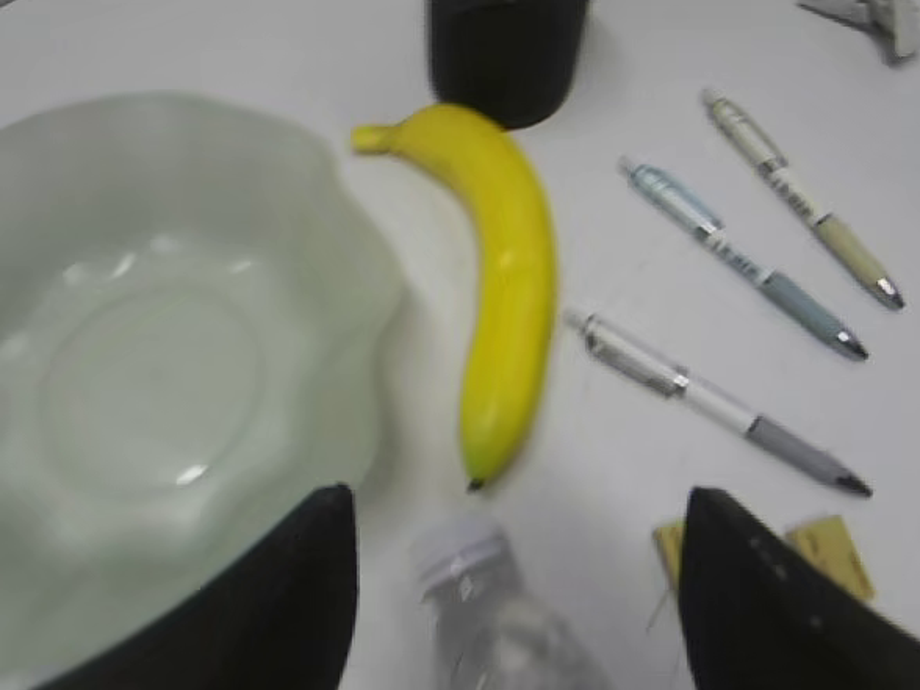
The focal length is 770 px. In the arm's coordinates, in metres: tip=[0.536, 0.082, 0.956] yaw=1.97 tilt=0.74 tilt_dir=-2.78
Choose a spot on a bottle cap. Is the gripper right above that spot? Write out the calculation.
Bottle cap: pixel (456, 553)
Spot straight below the gripper: (492, 603)
Offset right in the image ≈ -0.013 m
Offset up in the image ≈ 0.016 m
Image right, in the arm's axes = (cos(yaw), sin(yaw)) = (cos(1.97), sin(1.97)) = (-0.389, 0.921)
Image up, in the arm's axes = (-sin(yaw), cos(yaw)) = (-0.921, -0.389)
Move = offset right × image right + offset up × image up = -0.013 × (-0.389, 0.921) + 0.016 × (-0.921, -0.389) = (-0.010, -0.018) m
Goal = tip + move = (0.536, 0.082) + (-0.010, -0.018) = (0.526, 0.064) m
Length of the move = √((-0.010)² + (-0.018)²) = 0.021 m
Lined up (within 0.02 m)? 0.021 ≥ 0.02, so no
